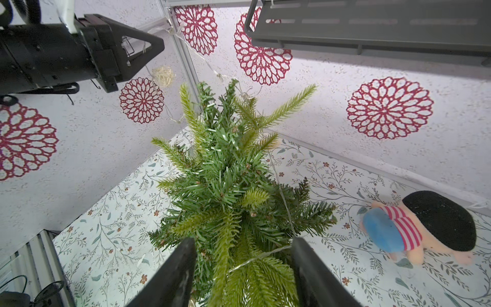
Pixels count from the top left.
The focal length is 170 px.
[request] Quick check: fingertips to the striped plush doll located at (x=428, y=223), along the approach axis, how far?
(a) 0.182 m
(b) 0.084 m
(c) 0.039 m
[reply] a
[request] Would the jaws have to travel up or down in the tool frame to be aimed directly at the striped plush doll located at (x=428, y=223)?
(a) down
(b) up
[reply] a
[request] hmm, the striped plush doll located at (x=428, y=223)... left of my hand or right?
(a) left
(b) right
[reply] b
